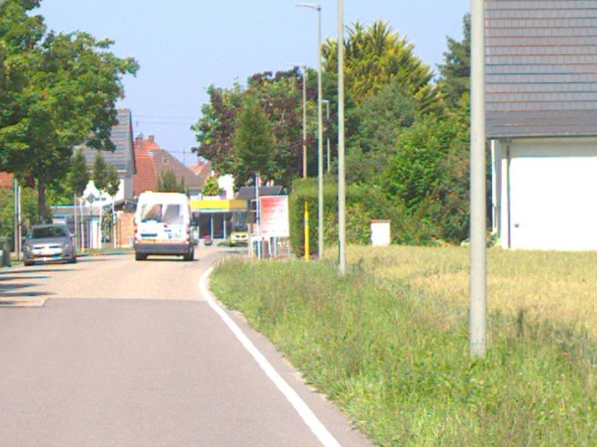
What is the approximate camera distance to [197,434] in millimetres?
22217

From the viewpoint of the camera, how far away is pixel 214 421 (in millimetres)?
23767

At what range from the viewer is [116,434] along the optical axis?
2212 centimetres

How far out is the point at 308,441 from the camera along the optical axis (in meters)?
21.8

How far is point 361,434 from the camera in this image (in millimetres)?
22197

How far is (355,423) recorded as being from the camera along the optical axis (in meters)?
23.6

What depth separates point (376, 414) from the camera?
78.0 feet

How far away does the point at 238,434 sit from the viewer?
22.2 m
